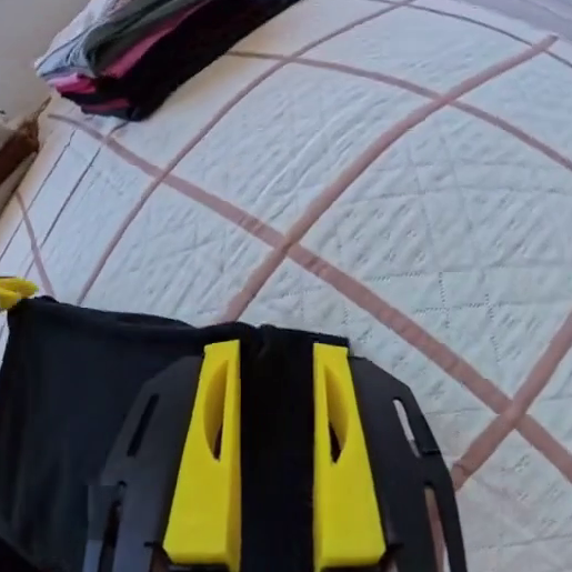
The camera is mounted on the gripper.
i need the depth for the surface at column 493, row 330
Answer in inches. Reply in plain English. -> The camera is separated from the surface at column 493, row 330 by 5.6 inches.
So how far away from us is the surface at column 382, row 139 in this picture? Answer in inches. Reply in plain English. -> The camera is separated from the surface at column 382, row 139 by 8.3 inches.
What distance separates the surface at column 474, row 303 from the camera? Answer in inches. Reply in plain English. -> The depth of the surface at column 474, row 303 is 5.9 inches.
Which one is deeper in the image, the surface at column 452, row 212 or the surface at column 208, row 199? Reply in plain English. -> Ranking the surface at column 208, row 199 and the surface at column 452, row 212 by depth, the farther comes out as the surface at column 208, row 199.
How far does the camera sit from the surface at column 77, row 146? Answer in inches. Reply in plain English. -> Seen from the camera, the surface at column 77, row 146 lies at a depth of 17.1 inches.
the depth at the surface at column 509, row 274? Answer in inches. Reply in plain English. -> The surface at column 509, row 274 is at a depth of 5.9 inches.
